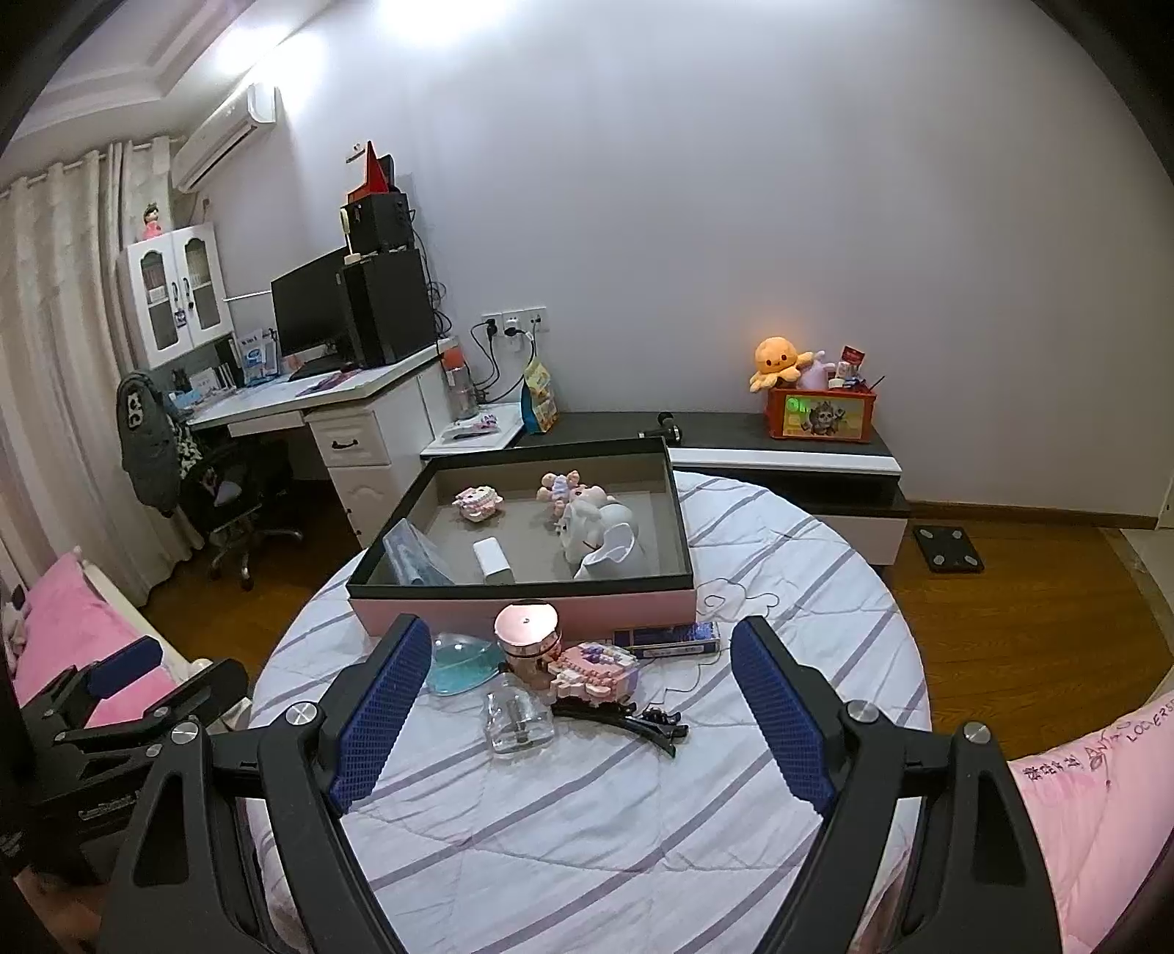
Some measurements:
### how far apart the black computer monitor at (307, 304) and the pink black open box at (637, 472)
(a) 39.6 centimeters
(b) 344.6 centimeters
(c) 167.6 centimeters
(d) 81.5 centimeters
c

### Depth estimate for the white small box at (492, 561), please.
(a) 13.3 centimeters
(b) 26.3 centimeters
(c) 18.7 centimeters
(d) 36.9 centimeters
d

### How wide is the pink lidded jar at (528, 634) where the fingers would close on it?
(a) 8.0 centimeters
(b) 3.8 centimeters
b

